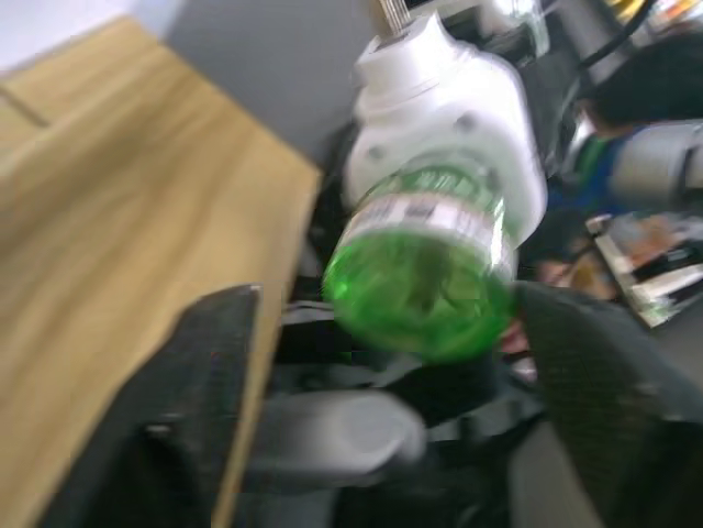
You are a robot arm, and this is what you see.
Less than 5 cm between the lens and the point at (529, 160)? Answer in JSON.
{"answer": false}
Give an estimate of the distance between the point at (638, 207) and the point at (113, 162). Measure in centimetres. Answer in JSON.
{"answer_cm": 43.2}
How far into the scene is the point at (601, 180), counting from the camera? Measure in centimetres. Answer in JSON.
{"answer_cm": 31.5}
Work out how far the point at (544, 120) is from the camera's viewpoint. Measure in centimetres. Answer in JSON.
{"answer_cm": 15.1}
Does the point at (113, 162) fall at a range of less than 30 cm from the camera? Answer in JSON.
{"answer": false}
